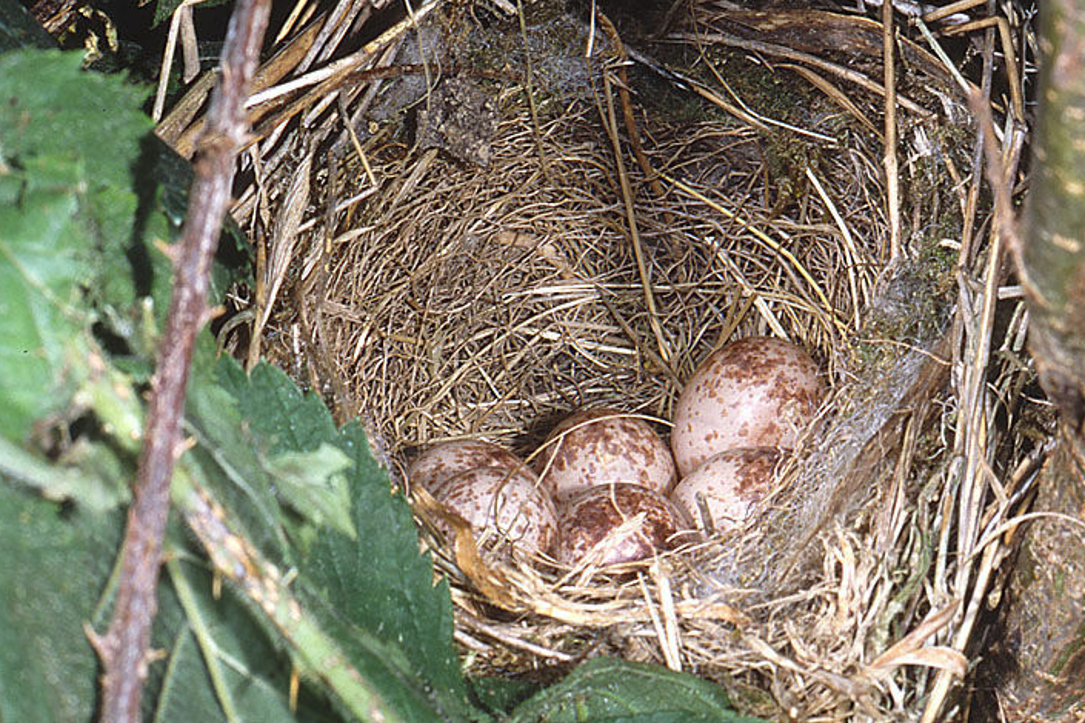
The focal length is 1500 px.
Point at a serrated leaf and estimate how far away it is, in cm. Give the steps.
Pixel: (328, 557)
Opposite edges: (211, 369), (467, 699)
Size in the image = √((467 − 211)² + (699 − 369)²) = 418 px
Physical size ≈ 5.7 cm
Depth = focal length × physical size ÷ size in the image = 1500 × 5.7 ÷ 418 = 20.5 cm
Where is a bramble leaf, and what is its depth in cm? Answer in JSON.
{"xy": [37, 239], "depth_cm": 15.2}
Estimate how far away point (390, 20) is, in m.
0.290
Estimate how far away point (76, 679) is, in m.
0.154
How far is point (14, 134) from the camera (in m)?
0.163
